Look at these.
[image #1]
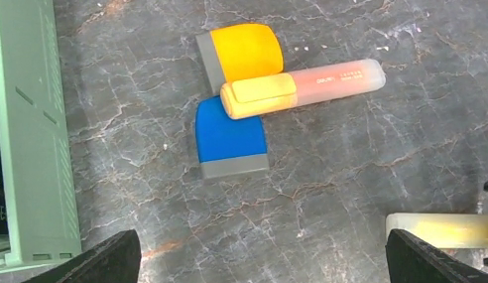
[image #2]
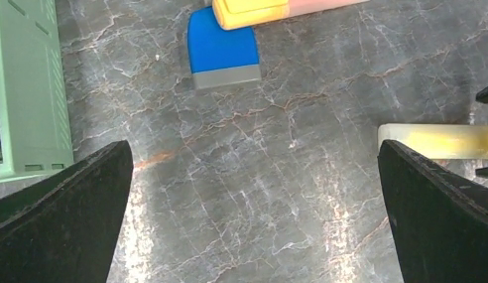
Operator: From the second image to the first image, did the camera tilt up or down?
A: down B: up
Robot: B: up
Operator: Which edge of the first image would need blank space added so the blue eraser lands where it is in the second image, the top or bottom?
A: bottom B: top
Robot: A: bottom
